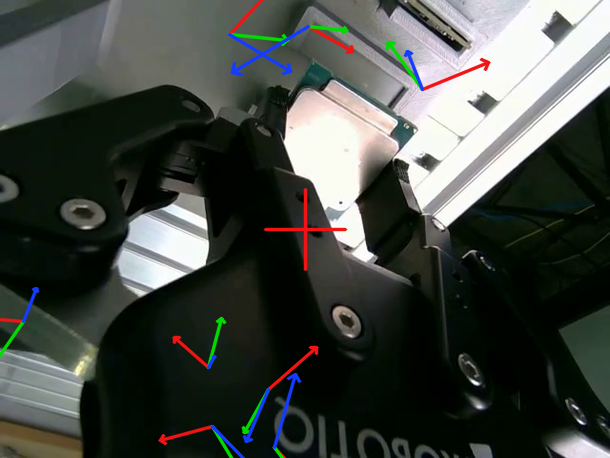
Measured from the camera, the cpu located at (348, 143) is 15.0 cm away.
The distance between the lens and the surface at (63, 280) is 6.2 cm.
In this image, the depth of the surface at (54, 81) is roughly 14.1 cm.
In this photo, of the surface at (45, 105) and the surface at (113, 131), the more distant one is the surface at (45, 105).
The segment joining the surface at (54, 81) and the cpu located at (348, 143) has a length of 11.5 cm.
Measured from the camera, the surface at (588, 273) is 138.8 cm away.
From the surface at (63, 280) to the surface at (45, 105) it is 17.1 cm.
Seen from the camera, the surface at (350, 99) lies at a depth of 14.3 cm.
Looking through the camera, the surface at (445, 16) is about 13.3 cm away.
